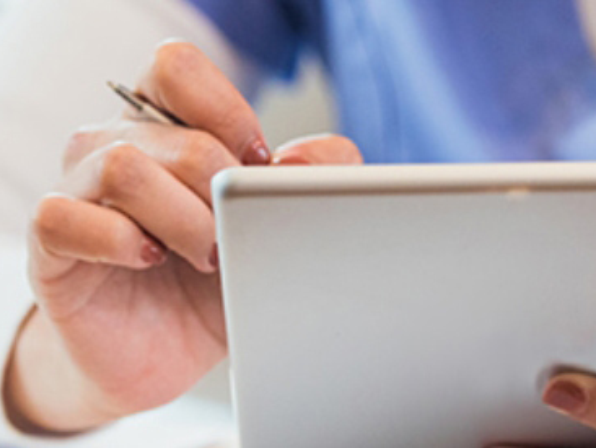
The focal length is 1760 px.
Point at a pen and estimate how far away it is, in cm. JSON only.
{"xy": [144, 106], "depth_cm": 75.3}
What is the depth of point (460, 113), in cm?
95.2
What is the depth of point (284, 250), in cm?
59.2
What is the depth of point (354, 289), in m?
0.597
